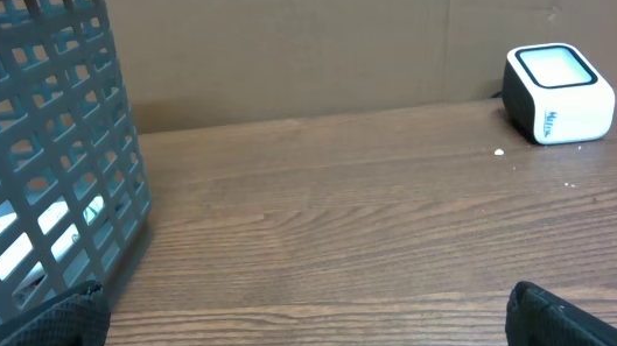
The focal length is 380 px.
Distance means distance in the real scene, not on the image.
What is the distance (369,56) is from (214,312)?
1.437 feet

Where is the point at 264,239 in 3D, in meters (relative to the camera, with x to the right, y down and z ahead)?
(-0.044, 0.066, 0.375)

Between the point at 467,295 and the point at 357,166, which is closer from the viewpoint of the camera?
the point at 467,295

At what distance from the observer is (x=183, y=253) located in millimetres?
372

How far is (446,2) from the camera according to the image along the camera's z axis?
0.541 metres

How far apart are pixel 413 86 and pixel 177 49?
1.241ft

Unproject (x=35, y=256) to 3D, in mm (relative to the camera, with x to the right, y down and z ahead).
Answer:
(-165, 51, 225)

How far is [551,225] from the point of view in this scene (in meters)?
0.345

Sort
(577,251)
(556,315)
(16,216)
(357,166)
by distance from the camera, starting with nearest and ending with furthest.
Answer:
(556,315) < (16,216) < (577,251) < (357,166)

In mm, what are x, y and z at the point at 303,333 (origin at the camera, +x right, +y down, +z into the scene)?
(-4, 119, 280)

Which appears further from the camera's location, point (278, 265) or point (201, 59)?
point (201, 59)

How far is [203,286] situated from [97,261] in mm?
89

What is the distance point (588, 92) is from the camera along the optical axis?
434mm

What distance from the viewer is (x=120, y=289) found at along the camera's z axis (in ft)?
1.114

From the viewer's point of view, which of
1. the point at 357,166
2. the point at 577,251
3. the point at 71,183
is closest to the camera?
the point at 71,183

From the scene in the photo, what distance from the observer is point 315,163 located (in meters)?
0.491

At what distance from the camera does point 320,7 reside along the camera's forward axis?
1.813ft

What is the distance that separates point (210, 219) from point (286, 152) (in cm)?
15.9

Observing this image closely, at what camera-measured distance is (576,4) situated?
1.753 ft

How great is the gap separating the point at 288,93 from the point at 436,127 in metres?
0.238

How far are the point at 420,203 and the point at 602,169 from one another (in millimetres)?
203

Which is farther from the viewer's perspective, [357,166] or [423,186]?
[357,166]

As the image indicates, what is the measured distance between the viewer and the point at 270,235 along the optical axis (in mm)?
379
